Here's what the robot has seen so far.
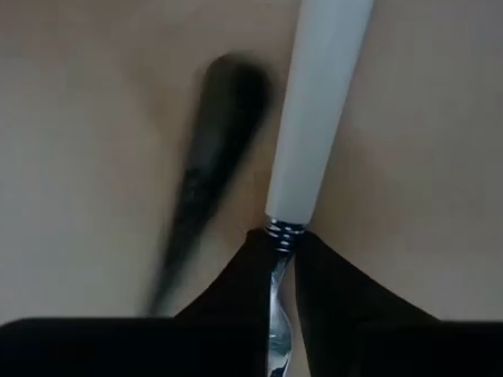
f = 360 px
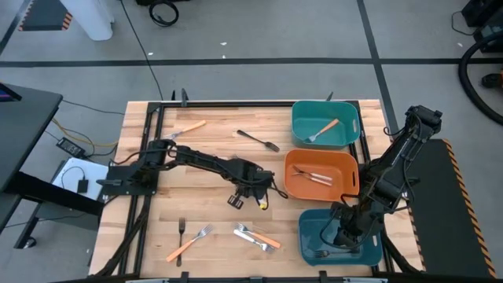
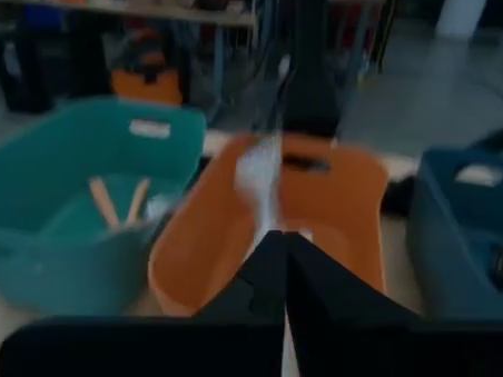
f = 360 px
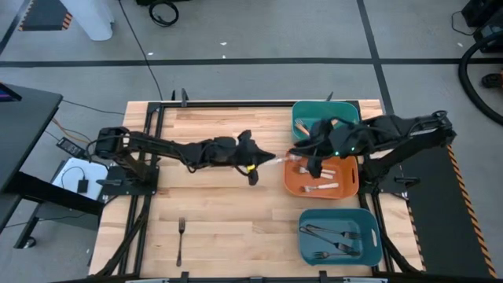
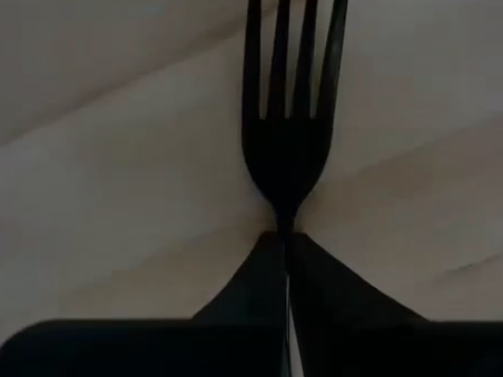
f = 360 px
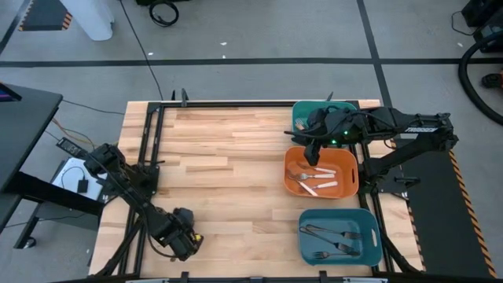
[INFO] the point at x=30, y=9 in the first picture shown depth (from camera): 100mm.
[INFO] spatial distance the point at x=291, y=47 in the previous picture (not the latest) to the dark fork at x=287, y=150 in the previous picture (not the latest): 26mm.
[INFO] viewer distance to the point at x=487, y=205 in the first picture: 102mm.
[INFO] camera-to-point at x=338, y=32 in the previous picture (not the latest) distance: 86mm.
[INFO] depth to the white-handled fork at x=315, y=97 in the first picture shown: 95mm.
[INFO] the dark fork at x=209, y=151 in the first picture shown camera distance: 104mm.
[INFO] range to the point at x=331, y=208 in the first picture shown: 106mm.
